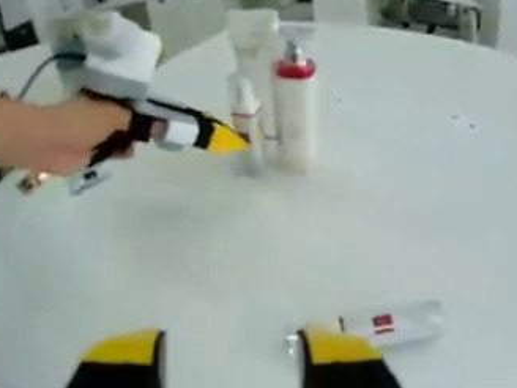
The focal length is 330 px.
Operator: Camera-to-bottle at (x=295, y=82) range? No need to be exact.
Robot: 318 mm
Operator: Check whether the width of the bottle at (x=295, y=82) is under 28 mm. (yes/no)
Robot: No
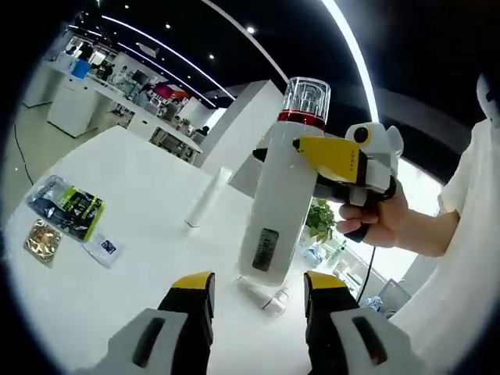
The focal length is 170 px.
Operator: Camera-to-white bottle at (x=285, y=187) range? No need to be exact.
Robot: 99 mm
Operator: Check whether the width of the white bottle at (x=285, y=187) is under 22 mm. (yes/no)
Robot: No
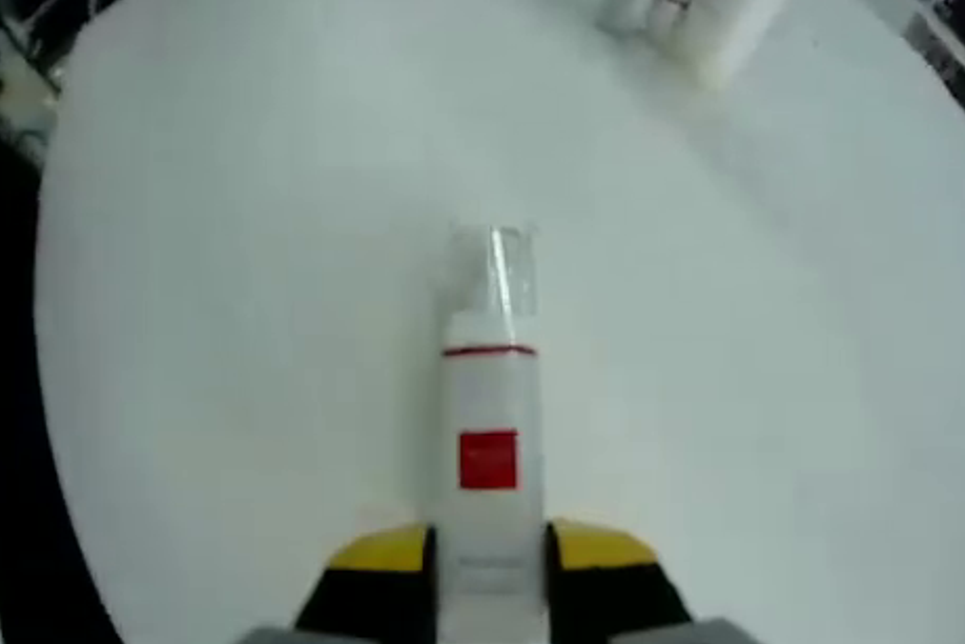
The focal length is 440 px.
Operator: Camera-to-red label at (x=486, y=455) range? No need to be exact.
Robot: 107 mm
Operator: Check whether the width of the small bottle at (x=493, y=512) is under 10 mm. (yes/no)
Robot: No
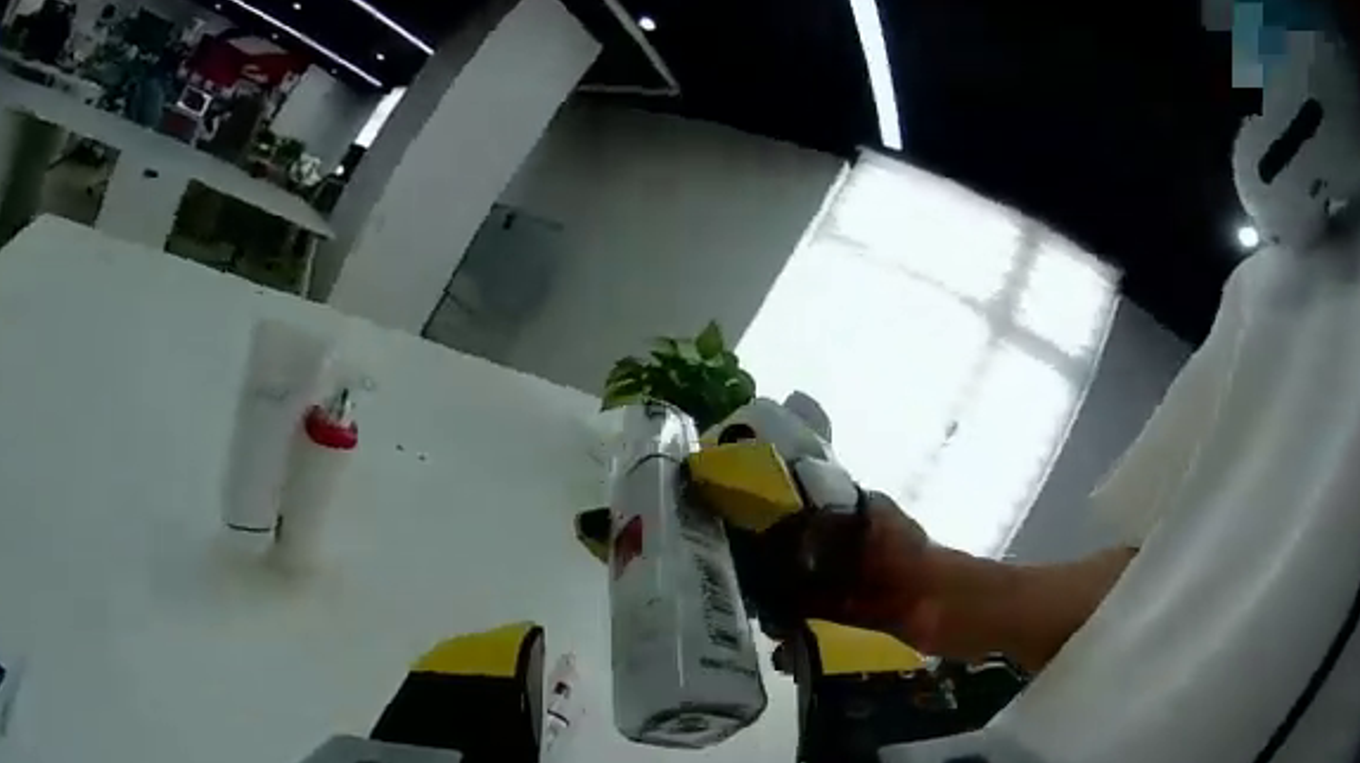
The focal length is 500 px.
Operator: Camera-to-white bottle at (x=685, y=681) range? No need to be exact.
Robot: 94 mm
